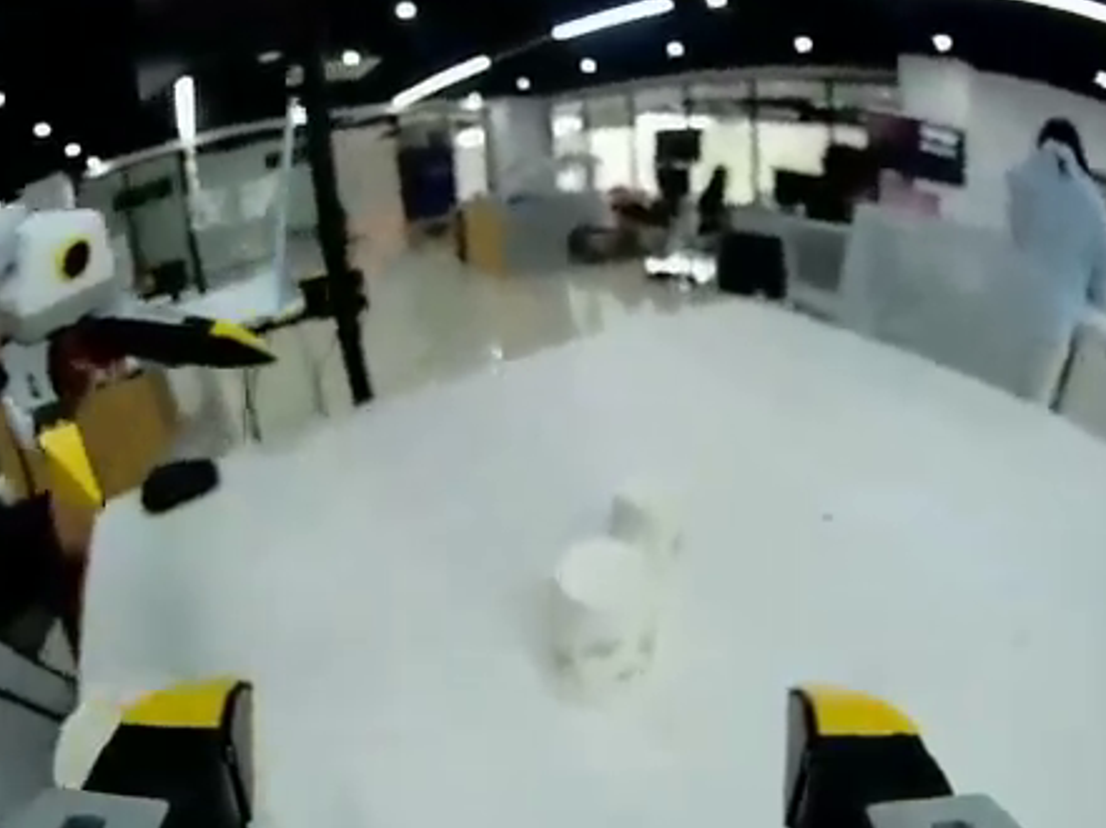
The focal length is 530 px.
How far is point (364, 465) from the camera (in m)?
0.532
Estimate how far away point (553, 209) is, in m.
4.888
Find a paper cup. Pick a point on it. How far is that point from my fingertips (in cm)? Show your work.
Where the fingertips would meet: pixel (558, 676), depth ≈ 12.8 cm
Paper cup: pixel (600, 638), depth ≈ 24.5 cm
Ahead = object depth − fingertip depth = 24.5 − 12.8 = 11.7 cm
Right of the fingertips ≈ 3.1 cm
Down from the fingertips ≈ 3.1 cm
Distance = √(ahead² + right² + down²) = √(11.7² + 3.1² + 3.1²) = 12.5 cm
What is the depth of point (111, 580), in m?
0.381
